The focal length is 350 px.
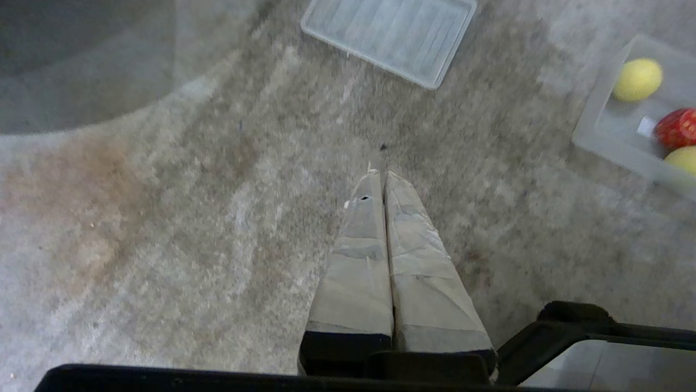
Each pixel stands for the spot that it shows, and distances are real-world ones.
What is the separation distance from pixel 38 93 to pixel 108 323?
0.421m

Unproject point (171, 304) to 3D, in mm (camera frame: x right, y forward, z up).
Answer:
(-297, 590, -171)

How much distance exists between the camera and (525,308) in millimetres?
590

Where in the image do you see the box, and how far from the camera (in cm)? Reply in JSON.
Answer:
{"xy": [603, 125], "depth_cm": 61.7}

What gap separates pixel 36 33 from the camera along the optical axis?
0.629 meters

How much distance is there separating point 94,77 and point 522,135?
76.3 centimetres

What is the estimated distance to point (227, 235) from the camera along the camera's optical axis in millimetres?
599

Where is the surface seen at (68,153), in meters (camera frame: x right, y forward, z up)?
(-0.486, 0.610, 0.086)

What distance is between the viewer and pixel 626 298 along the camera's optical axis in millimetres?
590

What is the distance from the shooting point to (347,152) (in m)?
0.611

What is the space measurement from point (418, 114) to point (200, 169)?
1.280ft

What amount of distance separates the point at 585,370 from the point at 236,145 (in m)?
0.568

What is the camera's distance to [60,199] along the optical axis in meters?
0.603

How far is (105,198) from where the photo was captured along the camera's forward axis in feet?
1.985

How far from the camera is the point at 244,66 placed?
2.046 ft
